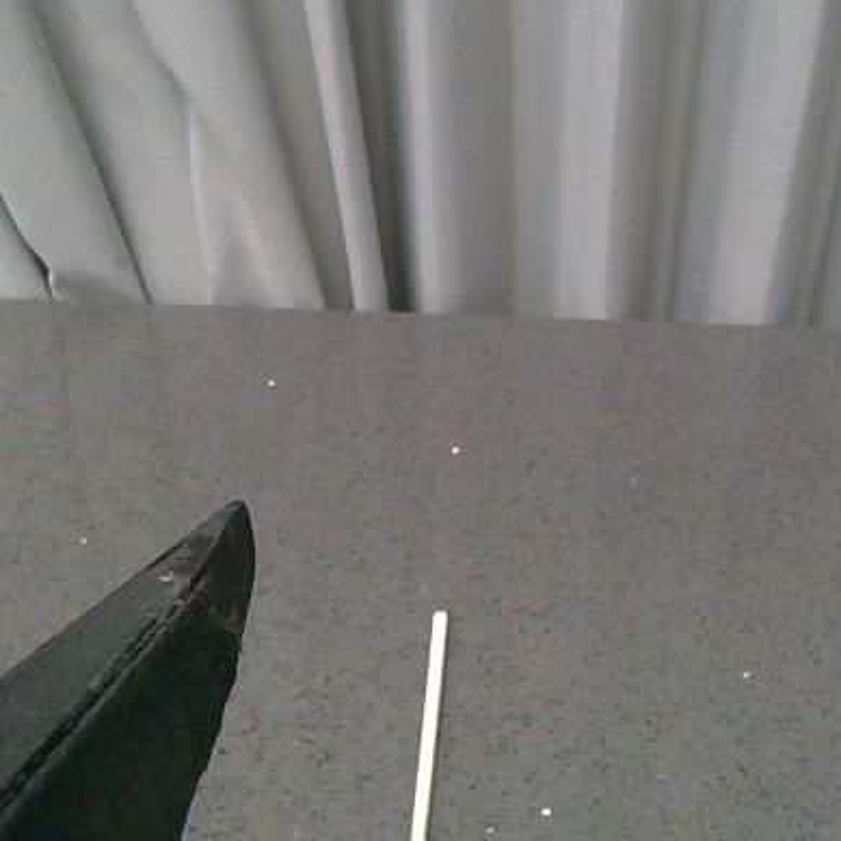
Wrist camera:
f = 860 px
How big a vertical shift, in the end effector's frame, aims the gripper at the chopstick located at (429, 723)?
28.1 cm down
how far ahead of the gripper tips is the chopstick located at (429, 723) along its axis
17.4 cm
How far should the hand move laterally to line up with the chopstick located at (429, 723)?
5.0 cm to the left
